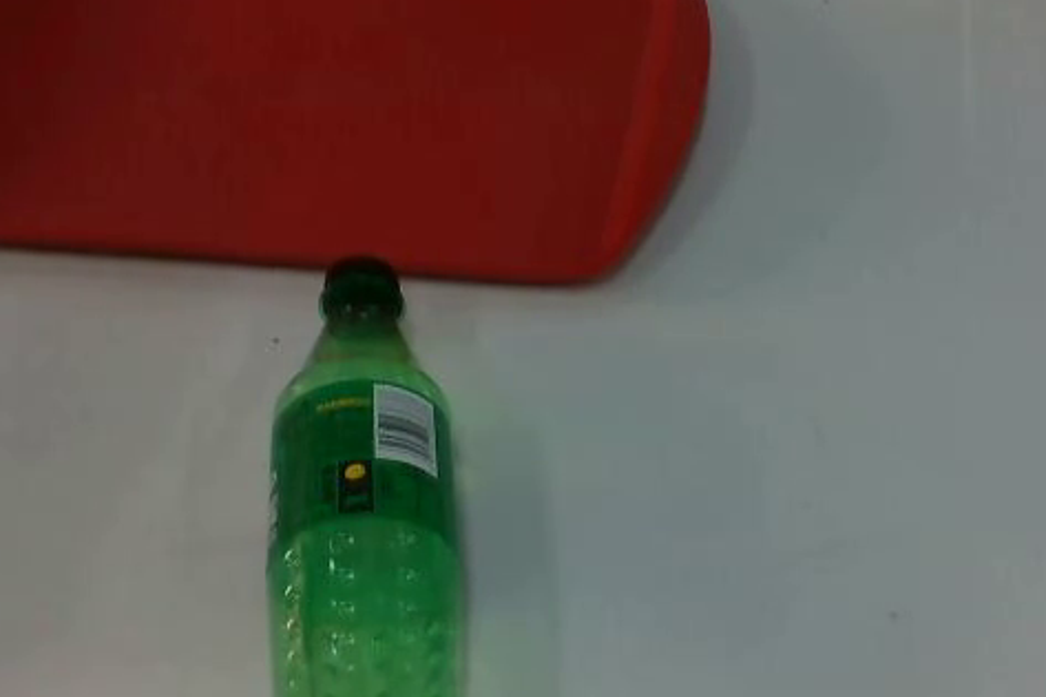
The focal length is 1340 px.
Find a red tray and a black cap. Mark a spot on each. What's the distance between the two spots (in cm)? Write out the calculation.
Red tray: pixel (454, 105), depth ~ 65.3 cm
Black cap: pixel (359, 286), depth ~ 51.5 cm
Offset across the image ~ 10.7 cm
Depth offset = 65.3 - 51.5 = 13.8 cm
Distance = sqrt(offset across the image**2 + depth offset**2) = sqrt(10.7**2 + 13.8**2) = 17.5 cm
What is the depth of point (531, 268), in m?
0.573
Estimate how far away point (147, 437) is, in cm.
52.4
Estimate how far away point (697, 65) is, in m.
0.644
